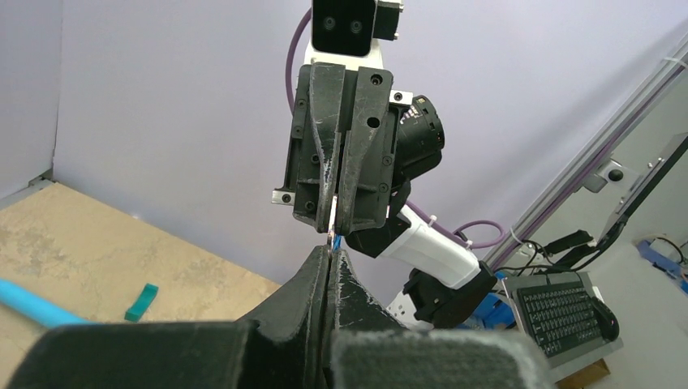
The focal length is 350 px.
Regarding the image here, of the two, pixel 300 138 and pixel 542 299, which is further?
pixel 542 299

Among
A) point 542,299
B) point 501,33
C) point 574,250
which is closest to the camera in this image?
point 501,33

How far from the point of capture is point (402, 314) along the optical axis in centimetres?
56.8

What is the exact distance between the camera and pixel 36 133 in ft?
2.490

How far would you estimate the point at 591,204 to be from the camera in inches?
86.00

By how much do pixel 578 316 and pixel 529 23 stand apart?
2.067 feet

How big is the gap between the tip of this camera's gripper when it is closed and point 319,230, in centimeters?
1.2

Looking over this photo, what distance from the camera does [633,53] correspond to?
1.959 feet

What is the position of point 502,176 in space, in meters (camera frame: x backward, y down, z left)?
(-0.728, -0.045, -0.321)

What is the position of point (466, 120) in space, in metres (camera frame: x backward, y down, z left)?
(-0.684, -0.152, -0.229)

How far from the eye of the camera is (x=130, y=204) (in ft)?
2.886

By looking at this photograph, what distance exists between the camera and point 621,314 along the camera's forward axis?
2.428 metres

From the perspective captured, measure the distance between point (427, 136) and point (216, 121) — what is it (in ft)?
1.904

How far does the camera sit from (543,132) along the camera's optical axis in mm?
677

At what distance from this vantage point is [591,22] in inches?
23.05

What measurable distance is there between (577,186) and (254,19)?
704 mm

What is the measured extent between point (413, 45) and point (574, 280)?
686 millimetres

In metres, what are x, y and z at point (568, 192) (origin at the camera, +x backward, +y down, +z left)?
(-0.690, -0.010, -0.436)

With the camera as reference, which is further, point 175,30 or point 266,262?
point 266,262

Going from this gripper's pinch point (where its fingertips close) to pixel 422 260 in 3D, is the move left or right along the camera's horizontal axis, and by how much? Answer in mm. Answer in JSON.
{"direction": "right", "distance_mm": 100}

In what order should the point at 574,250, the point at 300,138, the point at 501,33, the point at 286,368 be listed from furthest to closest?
the point at 574,250, the point at 501,33, the point at 300,138, the point at 286,368

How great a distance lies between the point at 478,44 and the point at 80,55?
0.802 meters

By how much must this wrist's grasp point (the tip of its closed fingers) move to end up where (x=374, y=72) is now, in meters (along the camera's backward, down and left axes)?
(-0.072, -0.104, -0.024)

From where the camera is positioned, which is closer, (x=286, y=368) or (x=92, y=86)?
(x=286, y=368)

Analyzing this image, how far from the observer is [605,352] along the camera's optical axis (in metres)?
0.784

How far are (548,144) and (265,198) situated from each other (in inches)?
24.31

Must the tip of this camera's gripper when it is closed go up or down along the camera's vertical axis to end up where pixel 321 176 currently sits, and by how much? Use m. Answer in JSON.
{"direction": "up", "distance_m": 0.035}
